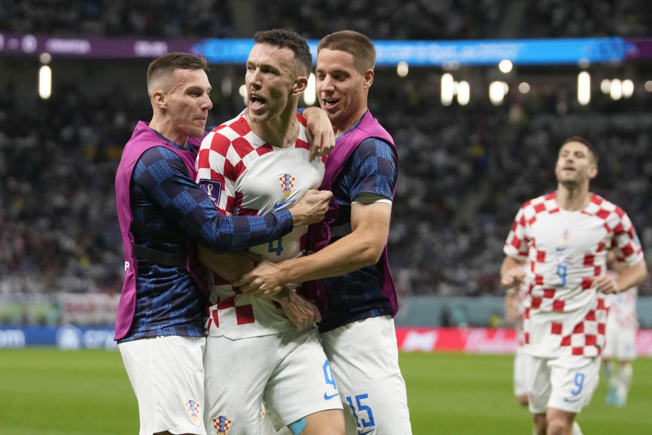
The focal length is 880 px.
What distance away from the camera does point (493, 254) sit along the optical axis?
2658 cm

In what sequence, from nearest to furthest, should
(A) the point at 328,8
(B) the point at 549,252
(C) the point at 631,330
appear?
(B) the point at 549,252
(C) the point at 631,330
(A) the point at 328,8

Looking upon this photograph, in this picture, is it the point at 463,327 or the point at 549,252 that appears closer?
the point at 549,252

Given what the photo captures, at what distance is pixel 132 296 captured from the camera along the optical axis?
4488 mm

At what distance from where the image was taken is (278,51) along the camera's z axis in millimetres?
4336

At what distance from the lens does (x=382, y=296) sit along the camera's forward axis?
4930 mm

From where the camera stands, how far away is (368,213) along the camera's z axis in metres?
4.53

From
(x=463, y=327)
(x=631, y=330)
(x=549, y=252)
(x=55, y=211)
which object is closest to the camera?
(x=549, y=252)

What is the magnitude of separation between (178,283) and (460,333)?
18.3 m

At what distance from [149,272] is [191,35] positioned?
94.4ft

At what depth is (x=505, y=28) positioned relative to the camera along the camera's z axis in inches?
1312

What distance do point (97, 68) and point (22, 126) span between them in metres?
4.14

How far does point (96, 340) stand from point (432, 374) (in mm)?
10356

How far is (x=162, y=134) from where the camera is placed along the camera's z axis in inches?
188

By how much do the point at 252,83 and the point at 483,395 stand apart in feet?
33.6

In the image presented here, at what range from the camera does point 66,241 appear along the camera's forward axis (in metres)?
26.2

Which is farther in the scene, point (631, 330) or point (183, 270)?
point (631, 330)

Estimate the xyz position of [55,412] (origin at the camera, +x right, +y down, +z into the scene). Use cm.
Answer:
(-357, 257, 1161)

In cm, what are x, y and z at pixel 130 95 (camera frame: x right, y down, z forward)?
(-722, -451, 3256)

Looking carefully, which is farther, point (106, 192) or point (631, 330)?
point (106, 192)

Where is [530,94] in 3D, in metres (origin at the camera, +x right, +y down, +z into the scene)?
(8.01, -4.82, 34.44)

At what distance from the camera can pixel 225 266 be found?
436cm

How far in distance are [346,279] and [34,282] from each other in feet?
68.5
